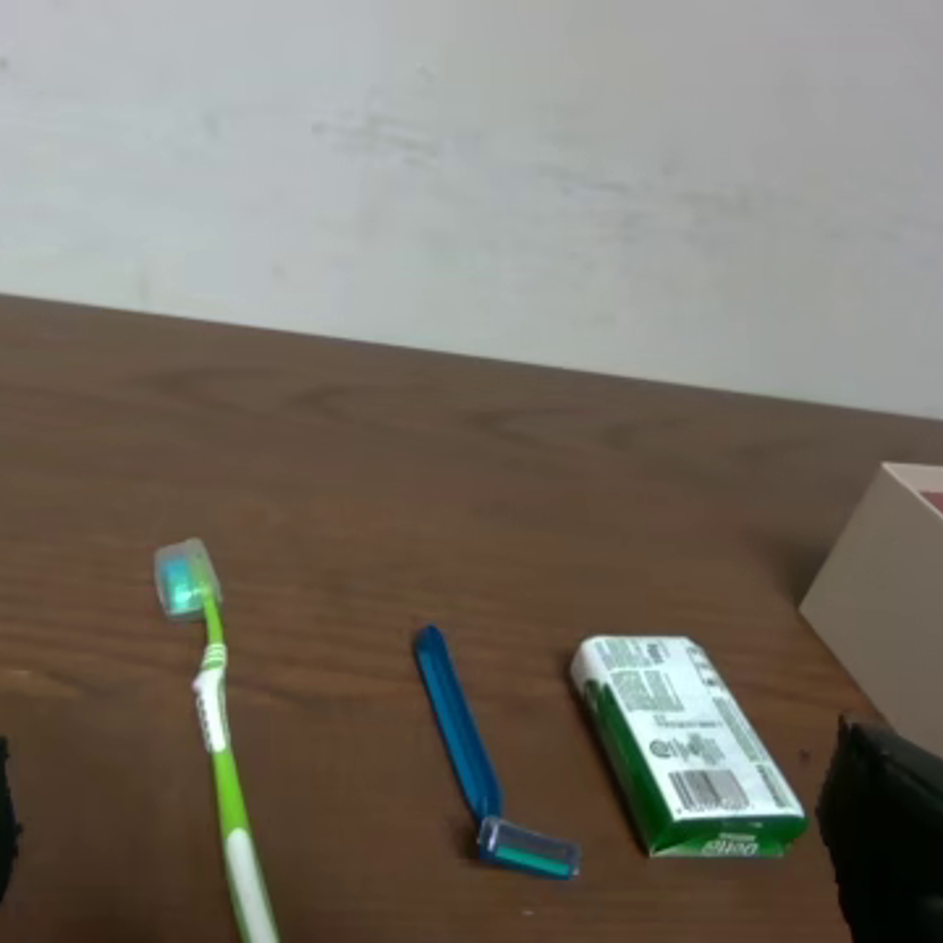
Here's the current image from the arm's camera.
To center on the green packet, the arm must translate right.
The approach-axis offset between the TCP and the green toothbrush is 0.219 metres.
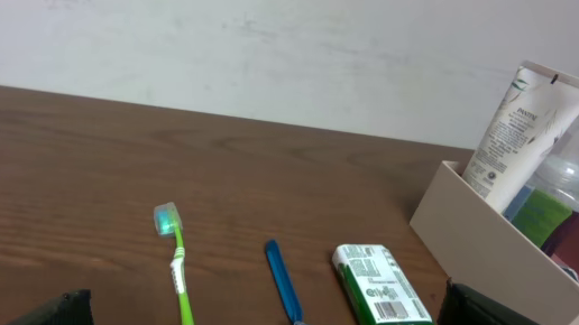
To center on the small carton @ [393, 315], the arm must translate right.
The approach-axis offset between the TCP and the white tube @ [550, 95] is 0.241 metres.
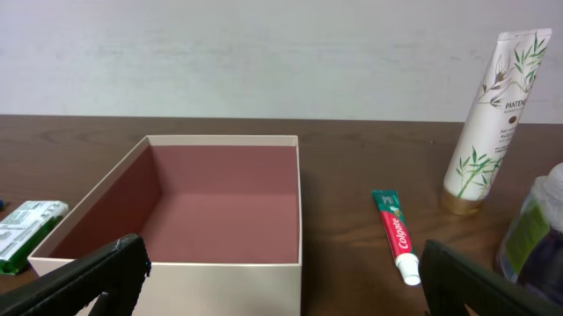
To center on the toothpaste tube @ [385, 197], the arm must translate right.
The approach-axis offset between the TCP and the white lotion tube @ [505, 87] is 0.206 metres.
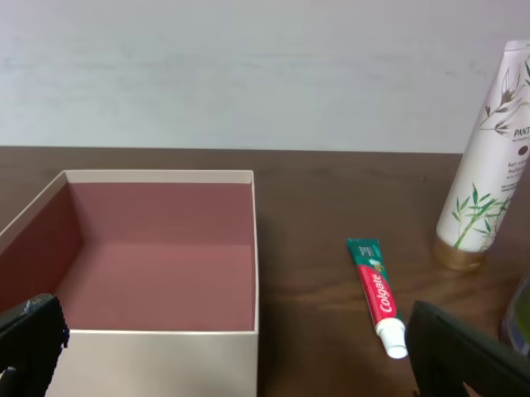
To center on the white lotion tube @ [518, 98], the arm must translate right.
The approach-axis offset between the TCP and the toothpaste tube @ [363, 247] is 0.245 metres.
